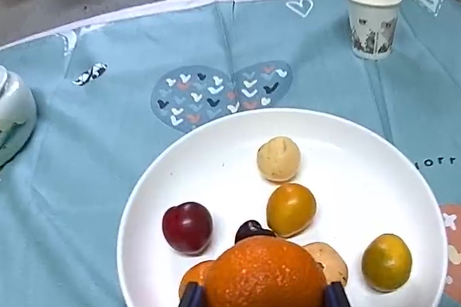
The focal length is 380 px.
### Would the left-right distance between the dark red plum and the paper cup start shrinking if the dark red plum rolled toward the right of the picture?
yes

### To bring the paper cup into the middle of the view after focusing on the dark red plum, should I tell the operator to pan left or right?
right

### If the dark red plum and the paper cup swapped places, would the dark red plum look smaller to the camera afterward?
yes

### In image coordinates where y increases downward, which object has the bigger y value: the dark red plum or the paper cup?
the dark red plum

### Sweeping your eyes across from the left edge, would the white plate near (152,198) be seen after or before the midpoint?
before

